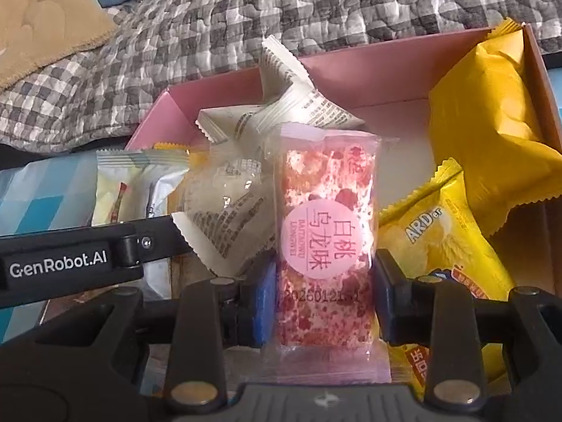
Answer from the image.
### Looking through the camera, which side of the red packet at <326, 169> does the yellow cracker pack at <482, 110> not sit on, right or left?
left

### A tight bounding box around the red packet at <326, 169> must grow to also include the yellow cracker pack. Which side edge has to be pushed outward, the left or right one?
right

